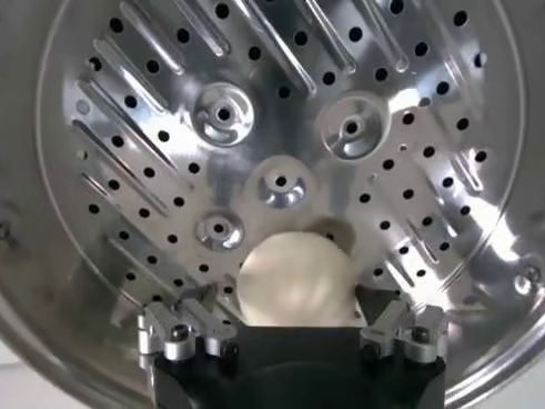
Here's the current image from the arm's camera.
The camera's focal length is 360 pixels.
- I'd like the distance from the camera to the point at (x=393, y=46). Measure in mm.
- 188 mm.
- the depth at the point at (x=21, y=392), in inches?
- 18.3 in.
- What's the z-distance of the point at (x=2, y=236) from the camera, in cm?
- 18.5 cm.
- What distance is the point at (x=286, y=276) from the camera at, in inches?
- 9.1 in.
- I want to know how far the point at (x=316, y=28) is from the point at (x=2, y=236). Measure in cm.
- 19.3 cm.
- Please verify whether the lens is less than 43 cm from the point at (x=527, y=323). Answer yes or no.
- Yes.
